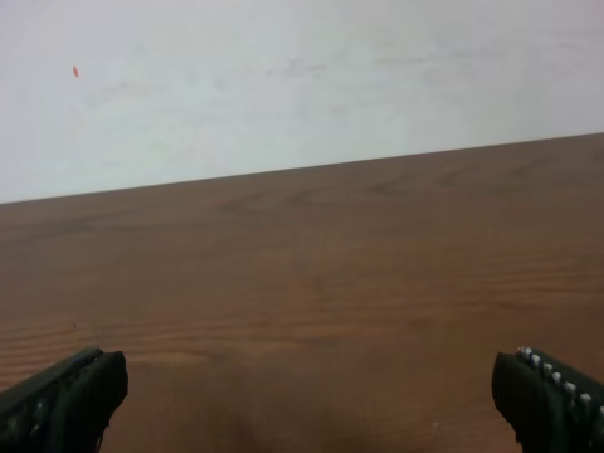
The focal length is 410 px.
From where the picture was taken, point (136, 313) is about 37.1 cm away.
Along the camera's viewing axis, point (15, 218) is 55.7 cm out.
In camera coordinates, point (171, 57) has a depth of 52.9 cm.
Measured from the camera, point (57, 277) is 43.0 cm away.
